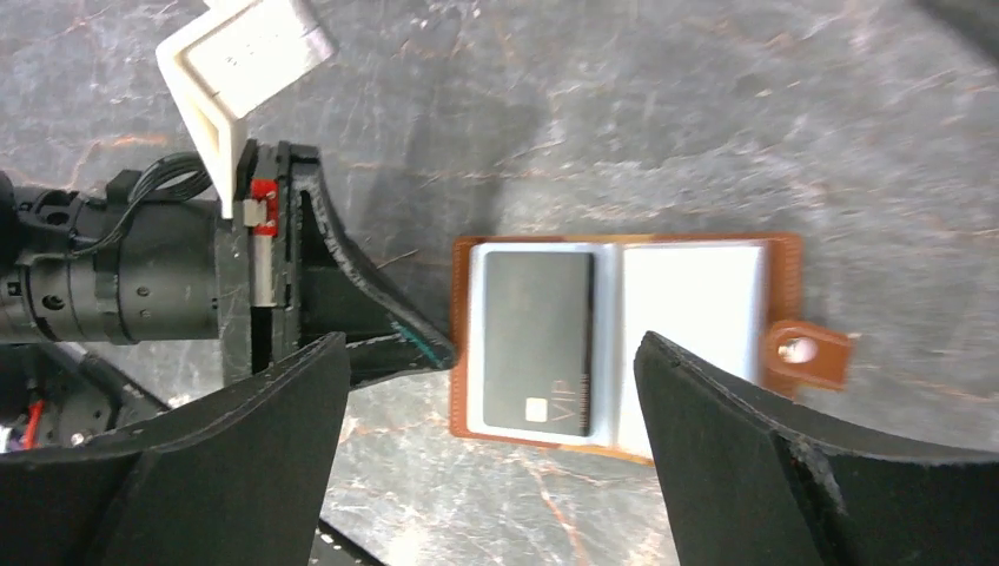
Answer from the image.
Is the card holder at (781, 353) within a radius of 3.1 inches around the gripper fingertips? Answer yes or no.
no

